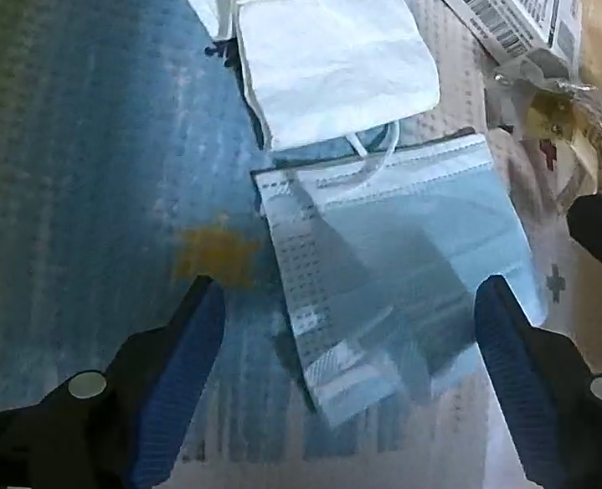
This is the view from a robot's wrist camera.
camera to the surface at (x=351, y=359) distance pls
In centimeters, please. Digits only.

13.7

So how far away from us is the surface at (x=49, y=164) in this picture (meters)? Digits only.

0.107

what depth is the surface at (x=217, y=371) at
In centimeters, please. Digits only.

12.4

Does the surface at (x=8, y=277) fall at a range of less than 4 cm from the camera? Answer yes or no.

no

